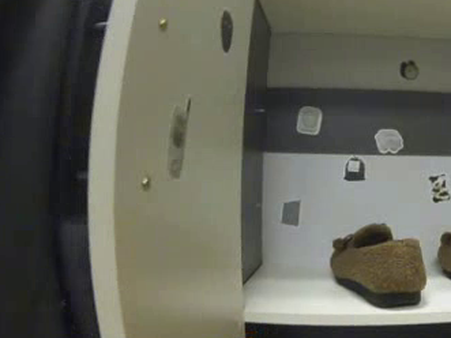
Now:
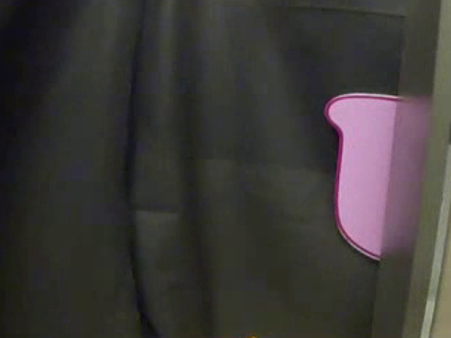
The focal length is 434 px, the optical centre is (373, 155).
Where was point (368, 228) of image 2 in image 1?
hidden
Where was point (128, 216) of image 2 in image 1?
[55, 226]
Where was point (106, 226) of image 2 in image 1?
[36, 232]
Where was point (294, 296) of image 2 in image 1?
hidden
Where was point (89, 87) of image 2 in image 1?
[23, 121]
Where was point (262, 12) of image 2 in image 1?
hidden
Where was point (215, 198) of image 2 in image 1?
hidden
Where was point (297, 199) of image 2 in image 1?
hidden
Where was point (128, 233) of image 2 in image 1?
[55, 241]
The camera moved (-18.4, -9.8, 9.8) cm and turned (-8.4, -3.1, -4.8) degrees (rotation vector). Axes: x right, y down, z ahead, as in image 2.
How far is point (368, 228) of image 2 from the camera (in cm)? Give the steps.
In image 1: hidden, so can't triangulate
Depth by eye ≈ 70.1 cm
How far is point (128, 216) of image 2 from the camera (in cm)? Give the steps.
In image 1: (55, 226)
Lens distortion: too large to triangulate
Depth by eye ≈ 57.3 cm
